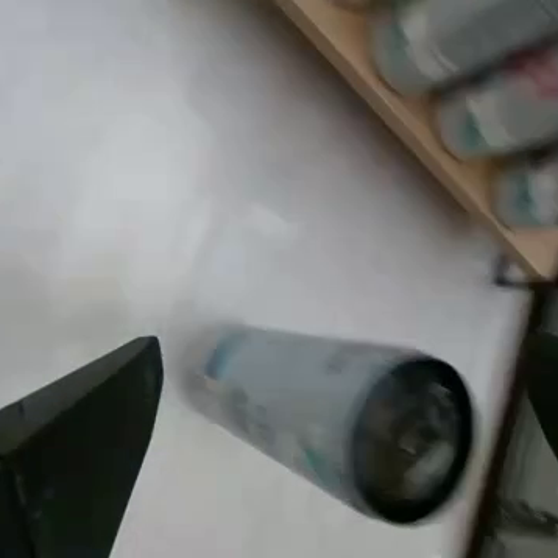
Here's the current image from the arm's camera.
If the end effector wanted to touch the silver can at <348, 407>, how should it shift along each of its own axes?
7mm right, 36mm down and 37mm forward.
